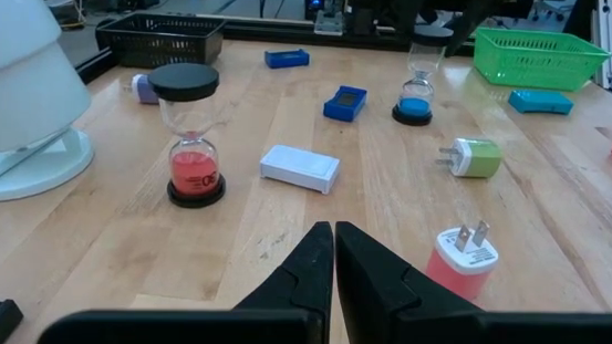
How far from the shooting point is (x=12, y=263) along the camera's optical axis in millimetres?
219

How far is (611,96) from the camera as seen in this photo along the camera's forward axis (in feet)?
1.670

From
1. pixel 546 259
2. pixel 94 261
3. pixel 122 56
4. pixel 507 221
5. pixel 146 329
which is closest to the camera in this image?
pixel 146 329

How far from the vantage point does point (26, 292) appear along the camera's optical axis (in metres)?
0.203

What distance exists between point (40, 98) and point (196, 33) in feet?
1.180

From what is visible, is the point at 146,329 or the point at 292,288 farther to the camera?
the point at 292,288

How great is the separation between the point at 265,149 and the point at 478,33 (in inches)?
16.33

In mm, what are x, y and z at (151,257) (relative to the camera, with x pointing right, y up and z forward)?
(-101, -56, 230)

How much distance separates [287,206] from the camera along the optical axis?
0.919 feet

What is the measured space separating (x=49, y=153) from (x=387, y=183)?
0.293m

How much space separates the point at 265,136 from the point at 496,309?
0.247 metres

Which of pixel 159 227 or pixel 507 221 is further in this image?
pixel 507 221

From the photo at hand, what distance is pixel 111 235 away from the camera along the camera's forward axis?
0.800 ft

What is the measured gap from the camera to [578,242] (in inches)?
10.42

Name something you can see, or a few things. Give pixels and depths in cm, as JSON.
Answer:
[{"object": "red-sand hourglass", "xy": [194, 134], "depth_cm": 25.3}, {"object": "white block", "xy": [300, 167], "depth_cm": 29.6}]

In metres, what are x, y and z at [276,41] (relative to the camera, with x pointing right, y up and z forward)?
(-0.054, 0.233, 0.639)

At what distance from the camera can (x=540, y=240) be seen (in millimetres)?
265

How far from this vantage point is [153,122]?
37.8 cm
